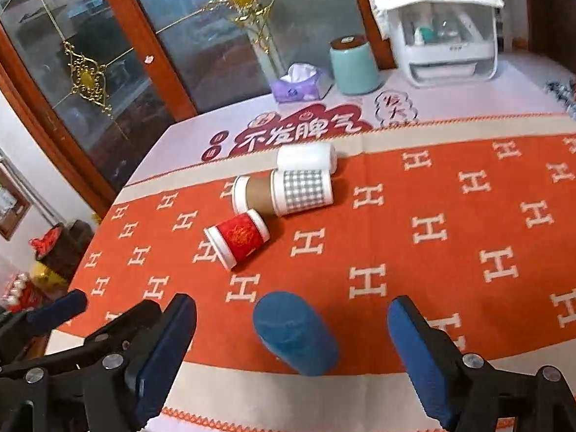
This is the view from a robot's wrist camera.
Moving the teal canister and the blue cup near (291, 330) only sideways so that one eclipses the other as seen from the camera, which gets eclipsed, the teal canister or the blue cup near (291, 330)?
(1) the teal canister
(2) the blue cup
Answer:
(1) the teal canister
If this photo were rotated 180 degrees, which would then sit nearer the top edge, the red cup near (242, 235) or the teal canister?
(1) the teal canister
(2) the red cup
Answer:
(2) the red cup
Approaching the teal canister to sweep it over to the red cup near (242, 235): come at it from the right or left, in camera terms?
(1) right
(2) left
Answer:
(1) right
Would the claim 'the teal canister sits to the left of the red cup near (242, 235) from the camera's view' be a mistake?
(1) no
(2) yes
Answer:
(2) yes
